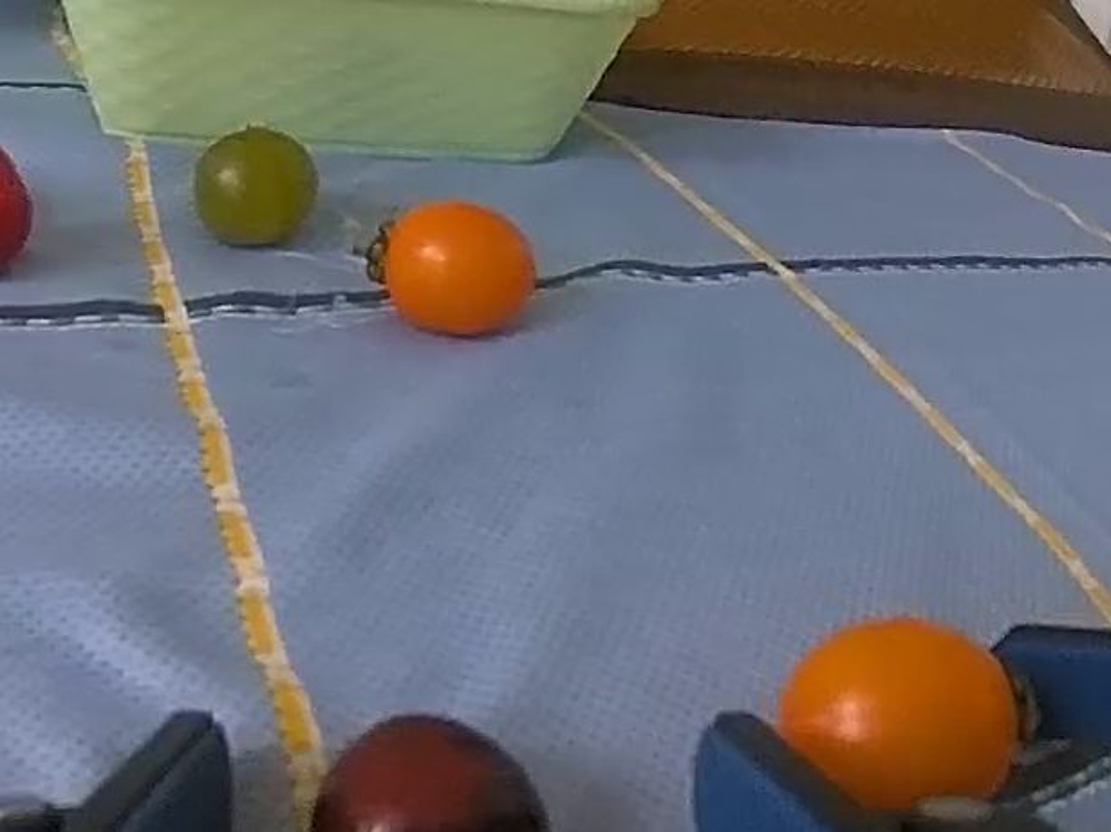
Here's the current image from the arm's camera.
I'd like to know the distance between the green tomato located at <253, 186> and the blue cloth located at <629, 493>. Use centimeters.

Roughly 11.0 cm in a straight line.

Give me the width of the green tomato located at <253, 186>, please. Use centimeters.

It measures about 2.7 cm.

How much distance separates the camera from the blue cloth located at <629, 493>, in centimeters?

Estimated at 23.3 cm.

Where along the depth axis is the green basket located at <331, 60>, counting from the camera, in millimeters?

Approximately 331 mm.

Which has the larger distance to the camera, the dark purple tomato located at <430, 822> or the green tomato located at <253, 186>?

My answer is the green tomato.

